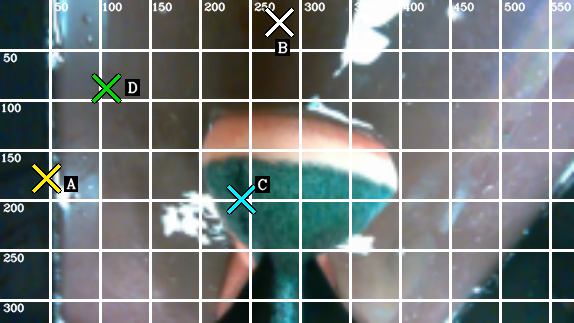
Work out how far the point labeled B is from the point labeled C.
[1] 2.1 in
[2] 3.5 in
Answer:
[1] 2.1 in
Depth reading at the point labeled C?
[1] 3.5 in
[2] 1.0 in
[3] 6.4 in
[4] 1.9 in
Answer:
[1] 3.5 in
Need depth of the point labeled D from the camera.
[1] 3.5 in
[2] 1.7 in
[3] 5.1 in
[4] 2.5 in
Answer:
[1] 3.5 in
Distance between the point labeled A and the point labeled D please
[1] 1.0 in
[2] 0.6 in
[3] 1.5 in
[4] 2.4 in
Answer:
[3] 1.5 in
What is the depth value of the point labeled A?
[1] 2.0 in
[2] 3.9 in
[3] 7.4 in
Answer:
[2] 3.9 in
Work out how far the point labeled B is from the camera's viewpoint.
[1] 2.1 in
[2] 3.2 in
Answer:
[2] 3.2 in
